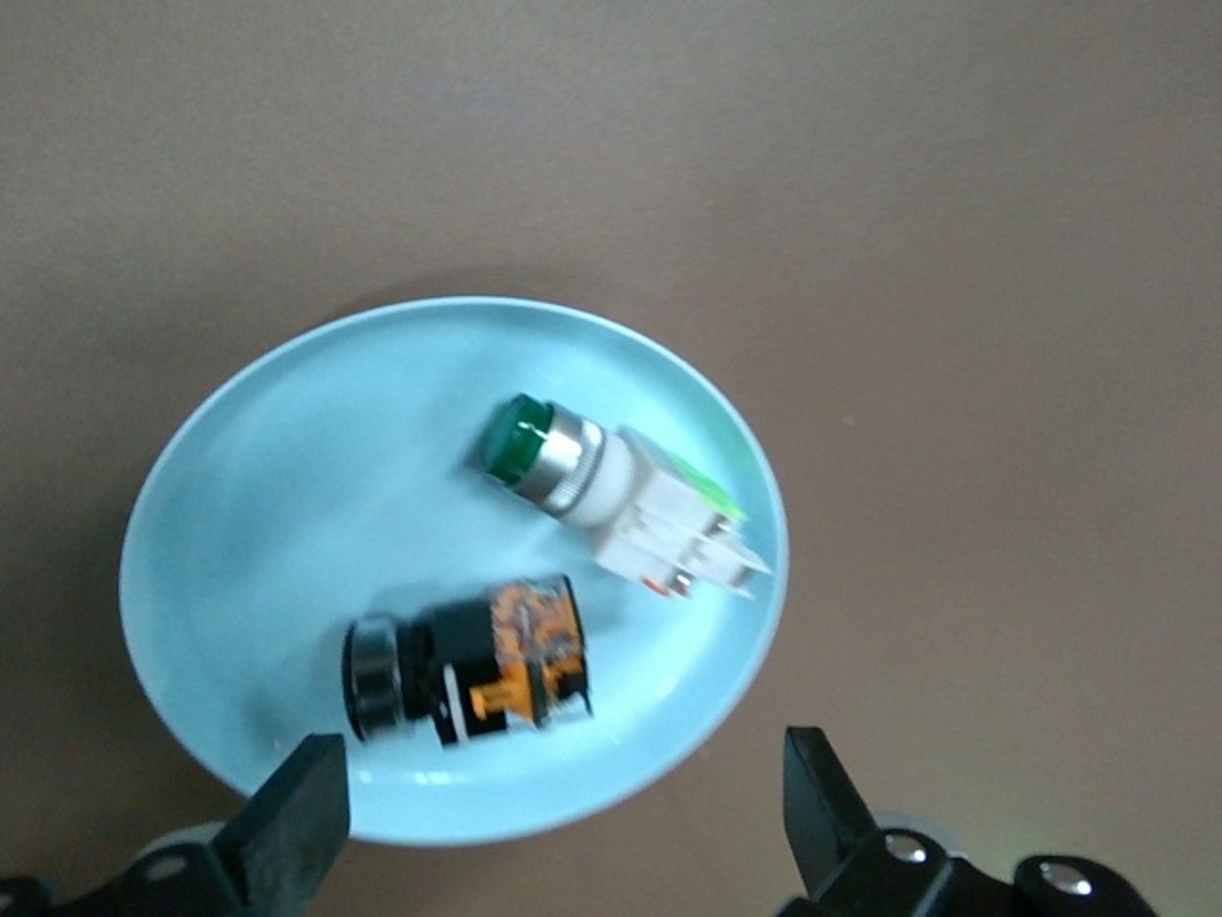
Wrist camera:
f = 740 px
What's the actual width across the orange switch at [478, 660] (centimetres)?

3.9

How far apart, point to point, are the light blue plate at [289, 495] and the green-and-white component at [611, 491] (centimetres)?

8.8

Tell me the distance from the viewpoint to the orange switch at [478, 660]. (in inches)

8.1

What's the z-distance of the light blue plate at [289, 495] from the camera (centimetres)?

20.1

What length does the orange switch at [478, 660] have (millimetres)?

67

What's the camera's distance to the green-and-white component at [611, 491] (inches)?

7.6

